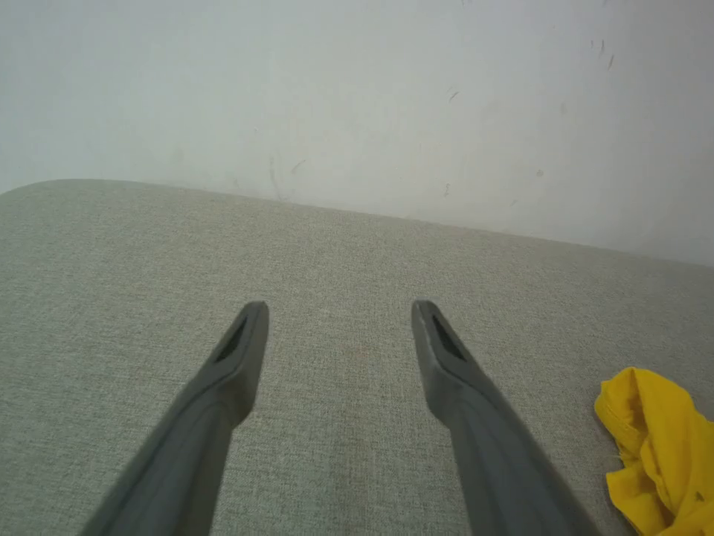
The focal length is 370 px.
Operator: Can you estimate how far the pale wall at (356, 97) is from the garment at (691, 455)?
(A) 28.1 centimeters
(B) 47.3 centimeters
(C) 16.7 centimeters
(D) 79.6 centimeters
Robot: B
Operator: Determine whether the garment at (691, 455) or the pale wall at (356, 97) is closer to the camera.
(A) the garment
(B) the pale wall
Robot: A
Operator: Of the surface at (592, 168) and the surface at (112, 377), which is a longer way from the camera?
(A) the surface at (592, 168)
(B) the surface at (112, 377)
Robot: A
